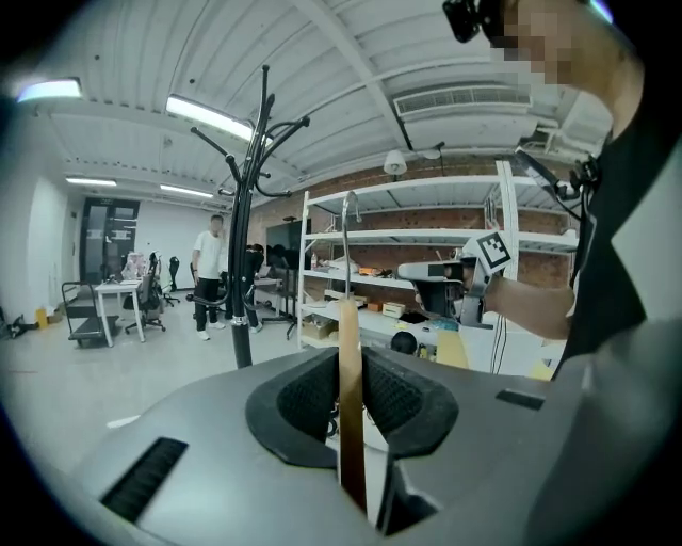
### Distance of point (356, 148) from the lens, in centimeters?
Close to 208.0 centimeters.

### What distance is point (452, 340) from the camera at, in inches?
I'd estimate 32.6 inches.

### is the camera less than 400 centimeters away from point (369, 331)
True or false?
True.

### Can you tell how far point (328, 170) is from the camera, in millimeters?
Somewhere near 2320 millimeters.

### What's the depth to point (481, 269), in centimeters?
Point (481, 269) sits about 20.6 centimeters away.

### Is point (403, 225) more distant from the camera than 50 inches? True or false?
True.

